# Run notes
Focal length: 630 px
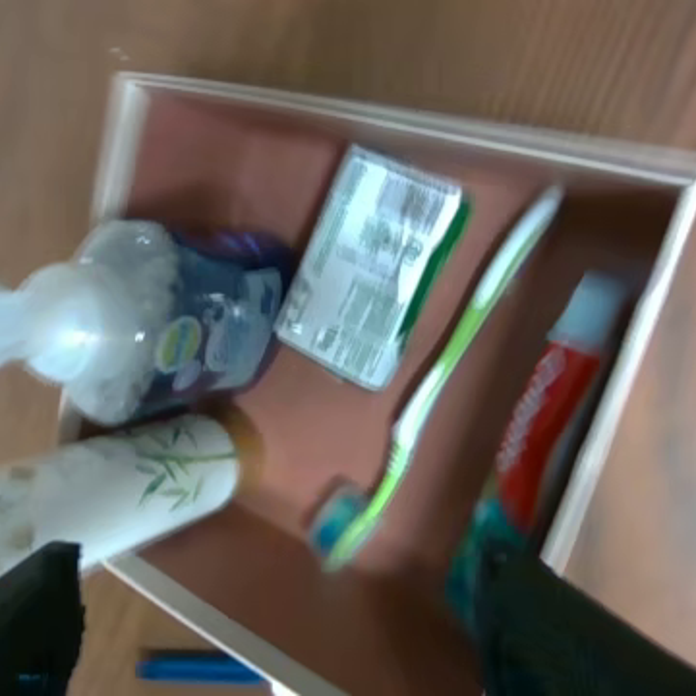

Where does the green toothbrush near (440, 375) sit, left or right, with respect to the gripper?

With the gripper as reference, the green toothbrush near (440, 375) sits to the right.

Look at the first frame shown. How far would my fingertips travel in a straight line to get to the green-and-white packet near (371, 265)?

From the end effector fingertips to the green-and-white packet near (371, 265) it is 0.178 m.

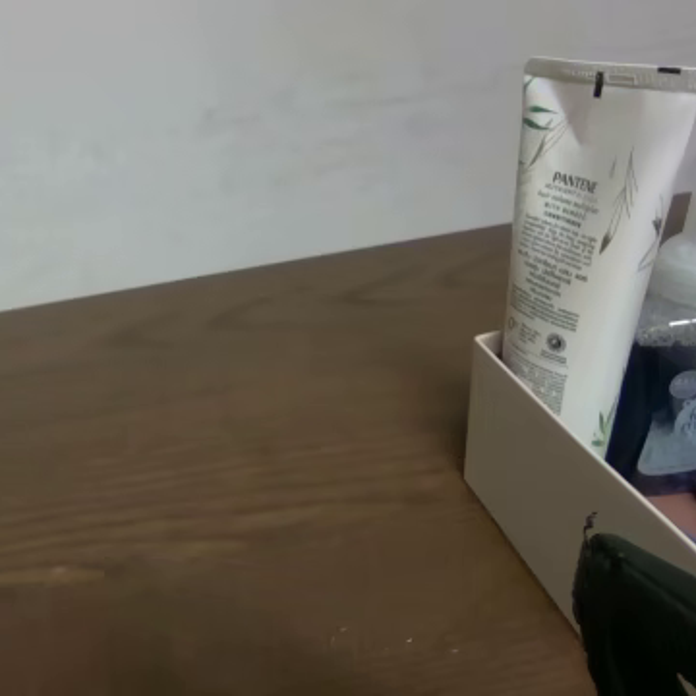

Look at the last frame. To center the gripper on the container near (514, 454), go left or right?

The container near (514, 454) is positioned to the gripper's right.

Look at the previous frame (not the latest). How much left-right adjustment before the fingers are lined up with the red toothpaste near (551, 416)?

The side offset from the fingertips to the red toothpaste near (551, 416) works out to 0.102 m right.

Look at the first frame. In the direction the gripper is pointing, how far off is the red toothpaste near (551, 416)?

Looking down the gripper's axis, the fingertips are behind the red toothpaste near (551, 416) by 0.118 m.

